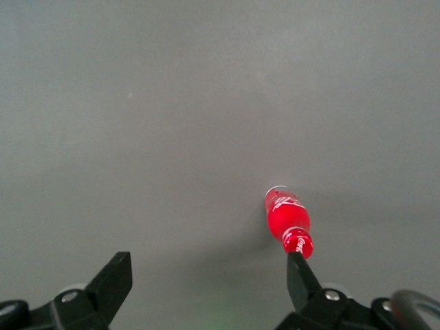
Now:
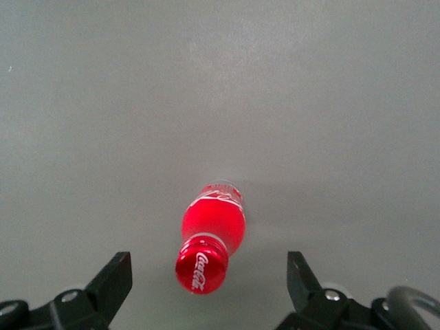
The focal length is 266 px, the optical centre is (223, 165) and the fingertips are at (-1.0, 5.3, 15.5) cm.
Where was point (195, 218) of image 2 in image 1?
[283, 218]
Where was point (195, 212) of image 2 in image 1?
[281, 214]
